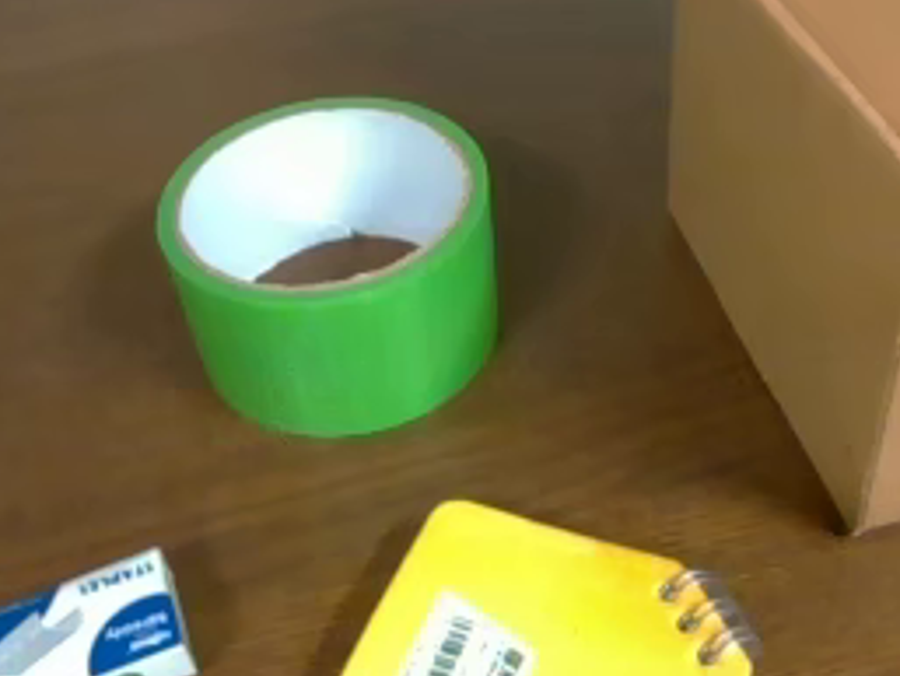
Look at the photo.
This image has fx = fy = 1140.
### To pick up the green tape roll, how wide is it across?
3.2 in

